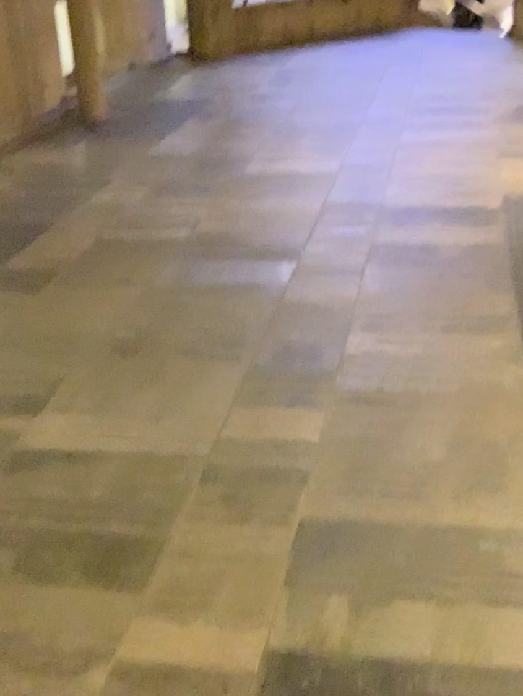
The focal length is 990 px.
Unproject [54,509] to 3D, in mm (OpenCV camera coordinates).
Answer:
(-544, 424, 2564)

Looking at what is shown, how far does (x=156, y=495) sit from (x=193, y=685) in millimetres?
754

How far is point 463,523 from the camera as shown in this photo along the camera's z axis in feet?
7.97

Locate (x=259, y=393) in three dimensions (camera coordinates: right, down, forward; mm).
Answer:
(-9, 145, 3163)

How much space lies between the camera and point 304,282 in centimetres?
417

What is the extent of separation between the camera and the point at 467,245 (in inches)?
179

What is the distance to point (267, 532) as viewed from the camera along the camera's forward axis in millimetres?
2424

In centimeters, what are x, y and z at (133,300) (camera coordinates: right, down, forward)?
(-52, -19, 406)

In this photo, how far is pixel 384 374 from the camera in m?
3.27

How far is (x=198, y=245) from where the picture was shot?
15.5 feet

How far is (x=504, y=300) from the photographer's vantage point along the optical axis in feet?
12.8

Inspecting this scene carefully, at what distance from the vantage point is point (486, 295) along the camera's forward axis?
3947 mm

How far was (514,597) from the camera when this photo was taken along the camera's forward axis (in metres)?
2.15
